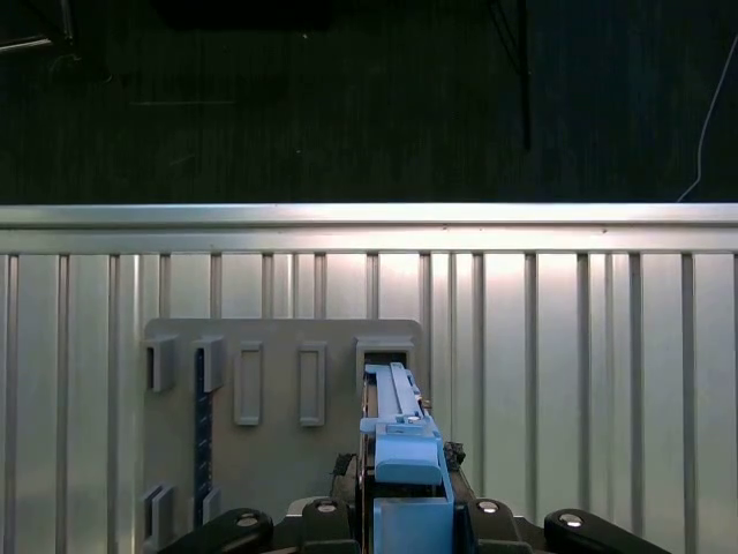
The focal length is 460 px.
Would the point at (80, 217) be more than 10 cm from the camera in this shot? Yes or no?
Yes.
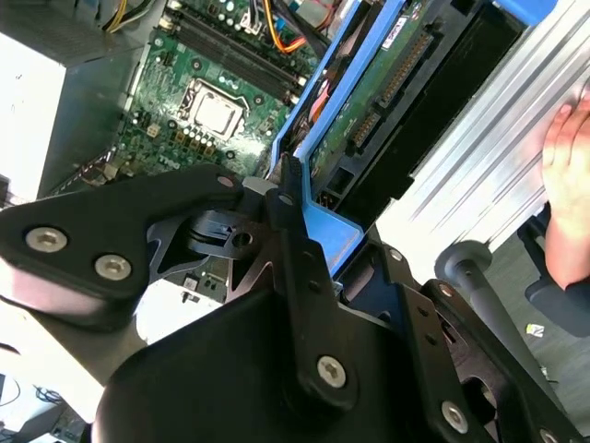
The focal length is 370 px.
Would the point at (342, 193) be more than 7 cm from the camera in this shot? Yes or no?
Yes.
